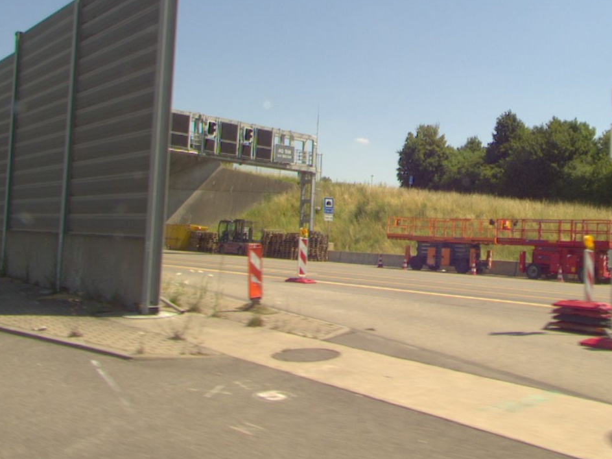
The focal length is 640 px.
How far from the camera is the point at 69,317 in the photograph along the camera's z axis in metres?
9.76

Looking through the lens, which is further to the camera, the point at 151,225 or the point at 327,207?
the point at 327,207

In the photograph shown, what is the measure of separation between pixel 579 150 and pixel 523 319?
191 feet

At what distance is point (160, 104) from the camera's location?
1031cm

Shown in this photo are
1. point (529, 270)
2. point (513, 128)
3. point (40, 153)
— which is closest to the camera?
point (40, 153)

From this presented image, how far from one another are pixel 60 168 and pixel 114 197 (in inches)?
121

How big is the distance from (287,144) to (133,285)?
37.6 metres

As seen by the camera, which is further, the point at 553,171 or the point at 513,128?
the point at 513,128

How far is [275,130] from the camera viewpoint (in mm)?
47250

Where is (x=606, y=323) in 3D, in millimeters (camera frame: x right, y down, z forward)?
(4516, 1381, 9074)

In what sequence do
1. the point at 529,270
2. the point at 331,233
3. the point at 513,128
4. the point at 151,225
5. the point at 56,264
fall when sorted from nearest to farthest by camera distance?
the point at 151,225 < the point at 56,264 < the point at 529,270 < the point at 331,233 < the point at 513,128

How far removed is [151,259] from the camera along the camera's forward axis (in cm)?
1036

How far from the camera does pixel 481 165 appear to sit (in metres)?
70.7

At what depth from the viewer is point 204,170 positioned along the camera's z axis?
66.0 meters

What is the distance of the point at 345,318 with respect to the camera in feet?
33.9

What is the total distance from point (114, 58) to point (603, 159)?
5683 centimetres

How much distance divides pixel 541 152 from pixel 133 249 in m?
59.4

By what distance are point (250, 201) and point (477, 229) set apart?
31.7m

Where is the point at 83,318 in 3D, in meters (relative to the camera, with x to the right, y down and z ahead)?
(-3.07, 1.20, 9.71)

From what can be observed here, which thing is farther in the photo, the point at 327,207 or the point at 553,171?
the point at 553,171

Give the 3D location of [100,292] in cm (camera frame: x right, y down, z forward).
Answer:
(-352, 105, 1193)

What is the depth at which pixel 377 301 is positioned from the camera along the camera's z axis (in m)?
13.5

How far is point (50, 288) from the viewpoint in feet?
44.6
